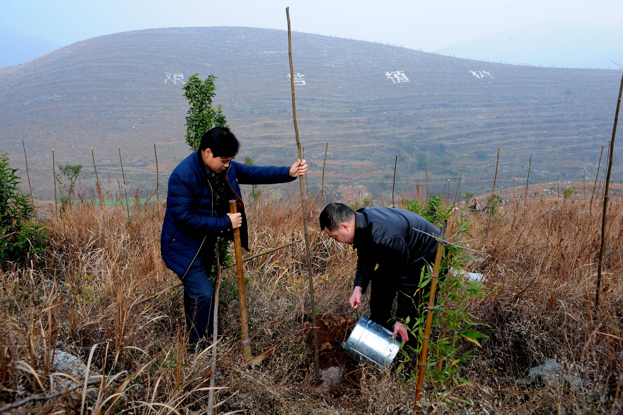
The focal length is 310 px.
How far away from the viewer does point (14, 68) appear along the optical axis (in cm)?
3838

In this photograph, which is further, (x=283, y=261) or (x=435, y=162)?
(x=435, y=162)

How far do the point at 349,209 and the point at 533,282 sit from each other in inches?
82.2

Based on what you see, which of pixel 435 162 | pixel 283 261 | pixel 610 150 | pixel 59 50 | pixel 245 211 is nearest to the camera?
pixel 610 150

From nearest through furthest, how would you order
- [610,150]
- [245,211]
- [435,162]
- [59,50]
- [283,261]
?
[610,150] → [283,261] → [245,211] → [435,162] → [59,50]

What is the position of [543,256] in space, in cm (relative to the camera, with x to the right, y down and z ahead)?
(242, 51, 328)

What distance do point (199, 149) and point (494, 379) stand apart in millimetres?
2633

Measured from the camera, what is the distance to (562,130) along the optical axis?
115 ft

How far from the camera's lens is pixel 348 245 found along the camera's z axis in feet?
13.3

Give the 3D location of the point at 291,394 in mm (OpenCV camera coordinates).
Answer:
(-138, 1263, 2119)

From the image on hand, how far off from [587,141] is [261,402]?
1680 inches

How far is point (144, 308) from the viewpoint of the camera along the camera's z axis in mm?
2295

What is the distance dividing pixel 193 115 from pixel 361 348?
6.90ft

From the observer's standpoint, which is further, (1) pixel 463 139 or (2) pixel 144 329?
(1) pixel 463 139

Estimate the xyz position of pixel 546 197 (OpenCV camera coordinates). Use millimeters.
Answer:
(10692, -469, 14258)

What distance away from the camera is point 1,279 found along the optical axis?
2.63 m

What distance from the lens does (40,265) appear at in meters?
3.40

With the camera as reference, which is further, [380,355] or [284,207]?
[284,207]

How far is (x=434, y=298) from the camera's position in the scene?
4.38ft

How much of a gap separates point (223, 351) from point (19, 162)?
28.8 metres

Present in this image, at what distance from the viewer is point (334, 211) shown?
2.09m

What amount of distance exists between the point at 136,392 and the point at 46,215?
4.91 meters

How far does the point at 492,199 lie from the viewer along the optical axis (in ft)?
12.6
